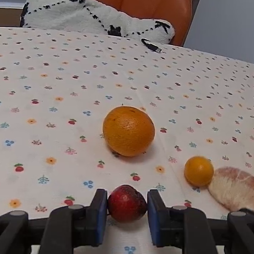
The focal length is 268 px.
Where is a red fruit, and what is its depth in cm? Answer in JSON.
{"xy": [127, 203], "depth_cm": 14.6}
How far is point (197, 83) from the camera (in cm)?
38.1
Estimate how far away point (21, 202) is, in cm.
16.2
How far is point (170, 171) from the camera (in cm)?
22.1
